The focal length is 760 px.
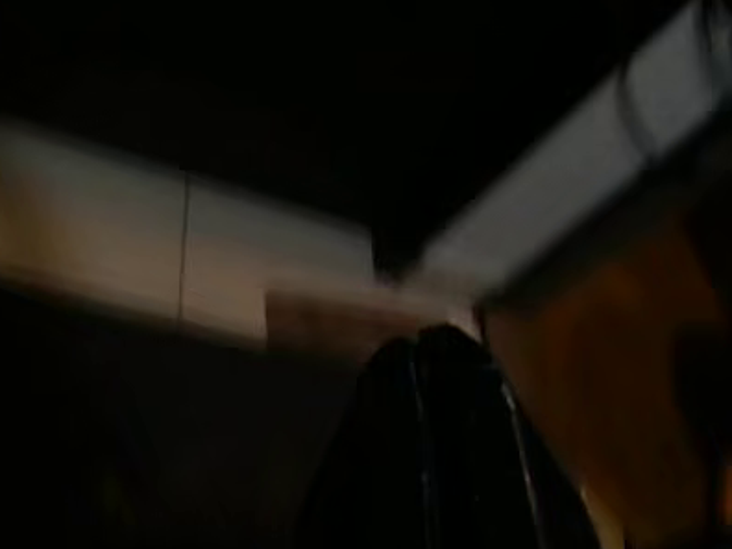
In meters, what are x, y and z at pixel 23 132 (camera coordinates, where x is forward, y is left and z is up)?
(0.937, 0.431, 0.179)

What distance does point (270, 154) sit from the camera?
102.0 cm

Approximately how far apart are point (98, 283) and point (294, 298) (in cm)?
26.0

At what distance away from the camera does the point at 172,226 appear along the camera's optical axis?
1.00 metres

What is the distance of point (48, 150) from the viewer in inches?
37.31

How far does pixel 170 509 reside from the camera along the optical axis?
852 mm

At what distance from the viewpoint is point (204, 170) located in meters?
1.03

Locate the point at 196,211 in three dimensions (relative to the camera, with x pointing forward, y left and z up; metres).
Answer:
(1.036, 0.233, 0.087)

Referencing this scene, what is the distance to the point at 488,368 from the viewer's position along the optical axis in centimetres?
10.1

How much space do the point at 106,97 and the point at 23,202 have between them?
0.16m

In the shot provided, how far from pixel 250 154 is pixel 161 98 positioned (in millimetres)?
141

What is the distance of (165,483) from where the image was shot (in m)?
0.86

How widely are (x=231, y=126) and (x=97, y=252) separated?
23.3 cm

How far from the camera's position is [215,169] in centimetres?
103.1

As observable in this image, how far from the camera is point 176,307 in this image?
0.94 metres

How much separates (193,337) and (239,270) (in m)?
0.14

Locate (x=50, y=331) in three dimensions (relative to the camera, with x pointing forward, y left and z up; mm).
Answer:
(851, 357, -65)

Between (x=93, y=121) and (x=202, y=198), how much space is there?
0.603 ft
